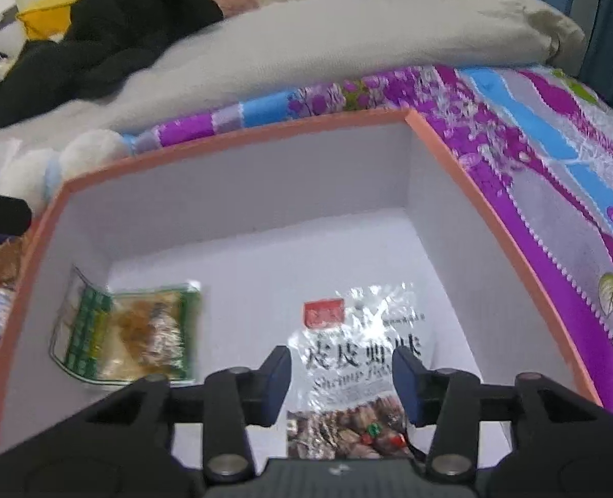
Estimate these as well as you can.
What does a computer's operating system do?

It manages the computer's hardware and lets other programs run.

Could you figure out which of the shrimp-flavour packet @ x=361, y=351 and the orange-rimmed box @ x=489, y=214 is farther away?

shrimp-flavour packet

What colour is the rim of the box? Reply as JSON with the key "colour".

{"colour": "salmon pink"}

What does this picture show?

A black gripper is held over an open, pale box with two food packets lying inside it.

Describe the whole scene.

An open box with pale walls holds a green and clear packet on the left and a mostly white packet with dark lettering nearer the middle. Black gripper fingers reach in from the bottom of the view. Around the box are a purple, blue and white patterned fabric, a beige cushion-like item and some dark cloth.

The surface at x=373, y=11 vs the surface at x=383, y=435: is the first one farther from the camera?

yes

